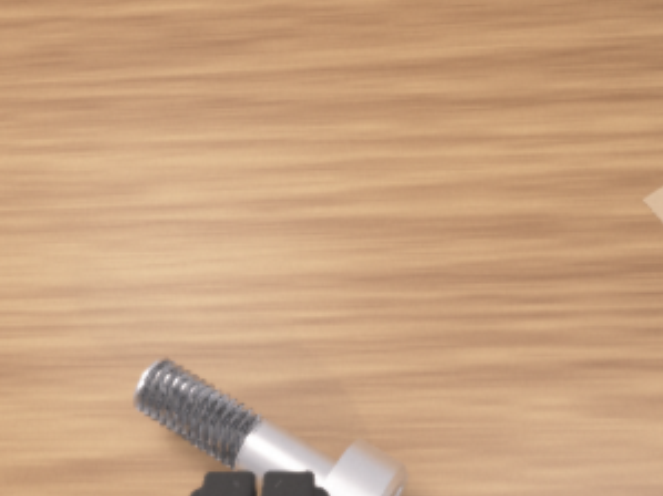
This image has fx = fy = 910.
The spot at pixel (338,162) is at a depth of 279 millimeters.
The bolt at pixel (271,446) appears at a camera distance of 225 millimeters.
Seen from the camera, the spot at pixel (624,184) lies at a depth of 265 millimeters.
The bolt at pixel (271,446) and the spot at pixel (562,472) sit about 75 millimeters from each other.
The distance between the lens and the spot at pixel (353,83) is 290 millimeters.
